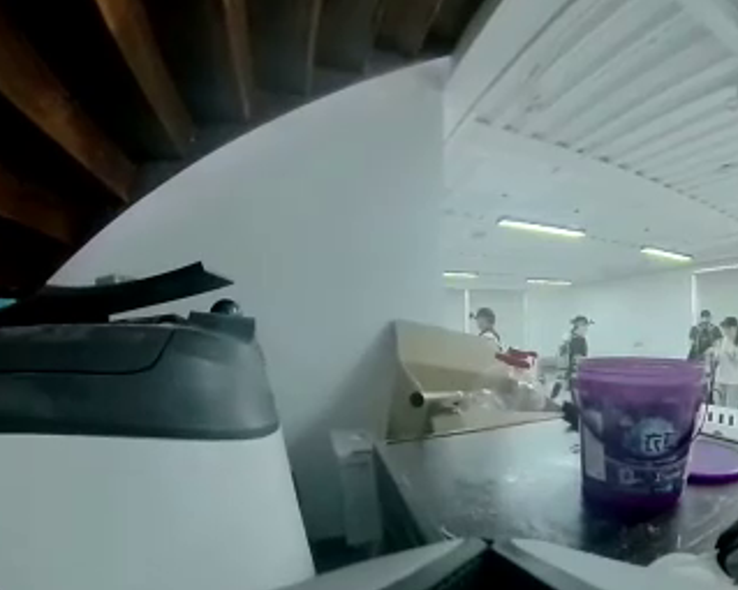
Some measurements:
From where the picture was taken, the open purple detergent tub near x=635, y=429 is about 264 millimeters away.
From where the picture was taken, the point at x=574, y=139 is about 2362 millimeters away.
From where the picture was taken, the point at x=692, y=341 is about 3391 millimeters away.
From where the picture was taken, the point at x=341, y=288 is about 1548 millimeters away.
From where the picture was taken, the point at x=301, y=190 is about 1535 millimeters away.
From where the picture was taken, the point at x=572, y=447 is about 474 millimeters away.
